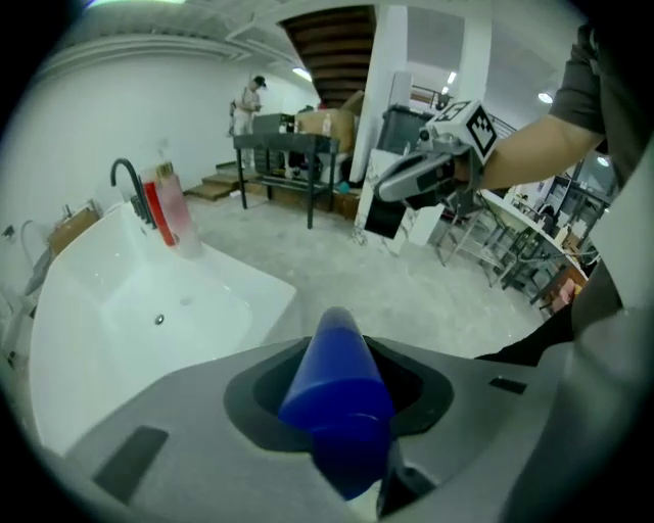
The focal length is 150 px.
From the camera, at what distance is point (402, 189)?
6.63 inches

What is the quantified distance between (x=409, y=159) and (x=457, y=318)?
1.214m

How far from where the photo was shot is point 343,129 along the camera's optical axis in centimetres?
134.1

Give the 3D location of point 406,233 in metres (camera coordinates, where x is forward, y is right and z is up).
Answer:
(1.144, 0.591, 0.229)

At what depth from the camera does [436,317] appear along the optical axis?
2.975 ft

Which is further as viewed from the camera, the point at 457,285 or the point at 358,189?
the point at 358,189

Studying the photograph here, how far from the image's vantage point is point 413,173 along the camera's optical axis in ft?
0.506

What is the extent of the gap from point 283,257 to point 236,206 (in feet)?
4.051

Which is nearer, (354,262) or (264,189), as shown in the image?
(354,262)

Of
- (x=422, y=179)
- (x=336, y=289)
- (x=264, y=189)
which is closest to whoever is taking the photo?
(x=422, y=179)

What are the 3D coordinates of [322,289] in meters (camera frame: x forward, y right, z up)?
(0.979, -0.059, -0.177)

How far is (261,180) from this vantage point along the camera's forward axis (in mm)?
1573

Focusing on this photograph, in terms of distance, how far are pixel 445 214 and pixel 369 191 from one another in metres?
1.166

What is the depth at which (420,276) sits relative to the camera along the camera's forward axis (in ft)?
3.895

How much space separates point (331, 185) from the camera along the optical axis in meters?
1.619

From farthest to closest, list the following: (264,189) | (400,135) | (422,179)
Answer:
(264,189), (400,135), (422,179)

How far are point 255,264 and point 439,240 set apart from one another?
1.909 m

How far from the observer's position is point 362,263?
1217 mm

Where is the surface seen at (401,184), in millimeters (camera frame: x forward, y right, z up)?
(165, 83, 94)

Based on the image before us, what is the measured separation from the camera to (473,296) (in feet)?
3.519

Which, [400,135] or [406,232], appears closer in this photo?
[406,232]

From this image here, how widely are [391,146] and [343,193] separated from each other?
83.8cm

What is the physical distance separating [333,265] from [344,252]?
0.188 metres
